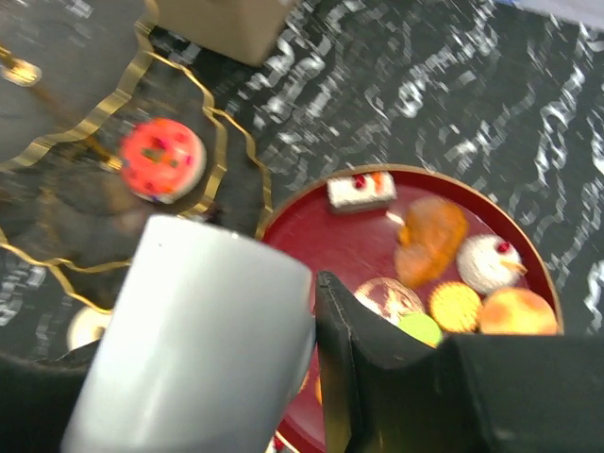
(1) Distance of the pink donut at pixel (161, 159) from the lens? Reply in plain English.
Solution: 31.6 centimetres or so.
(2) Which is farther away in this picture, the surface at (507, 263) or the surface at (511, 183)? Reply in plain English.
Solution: The surface at (511, 183) is farther.
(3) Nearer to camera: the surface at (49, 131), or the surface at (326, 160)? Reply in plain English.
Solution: the surface at (49, 131)
